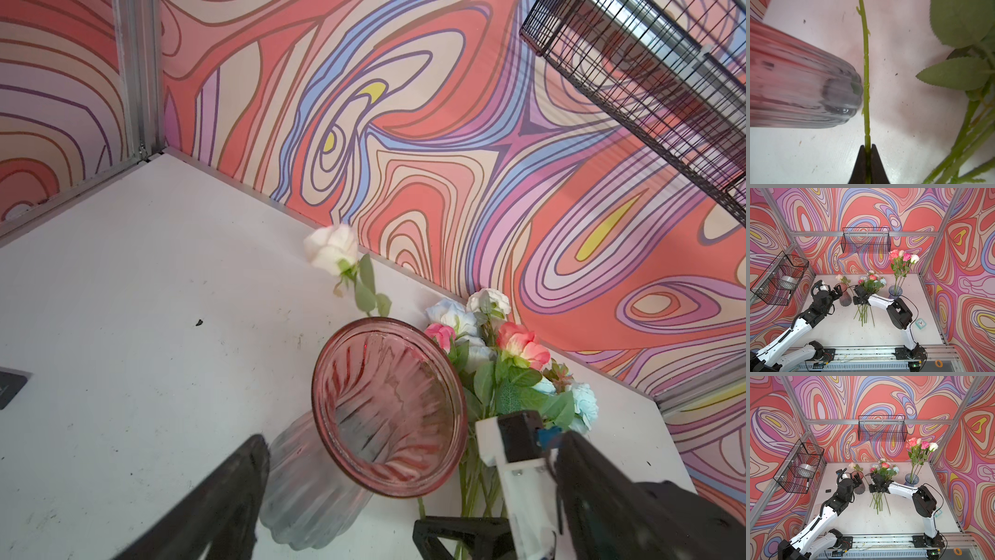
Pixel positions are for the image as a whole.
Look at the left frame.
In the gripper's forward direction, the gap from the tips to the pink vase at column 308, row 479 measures 81 millimetres.
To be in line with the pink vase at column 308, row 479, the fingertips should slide 73 millimetres to the left.
